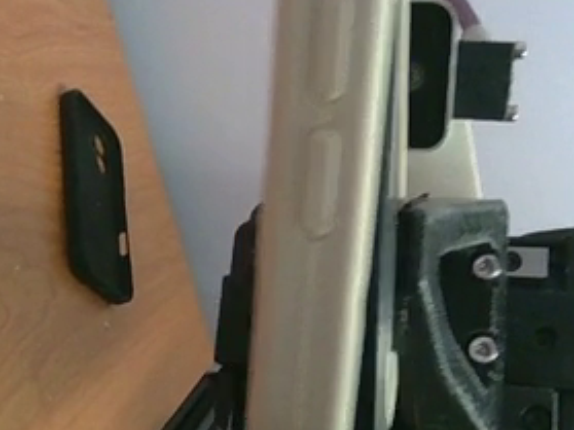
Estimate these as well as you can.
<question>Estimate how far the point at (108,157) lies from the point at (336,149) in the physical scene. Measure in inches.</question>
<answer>21.8</answer>
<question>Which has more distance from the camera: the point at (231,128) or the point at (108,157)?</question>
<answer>point at (231,128)</answer>
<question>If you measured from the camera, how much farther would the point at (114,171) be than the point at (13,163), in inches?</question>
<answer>5.2</answer>
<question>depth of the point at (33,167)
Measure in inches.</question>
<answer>20.2</answer>
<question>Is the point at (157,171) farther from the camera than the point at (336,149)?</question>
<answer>Yes.</answer>
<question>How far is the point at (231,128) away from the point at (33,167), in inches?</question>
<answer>12.1</answer>
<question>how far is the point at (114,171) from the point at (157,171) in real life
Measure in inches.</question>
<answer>5.6</answer>
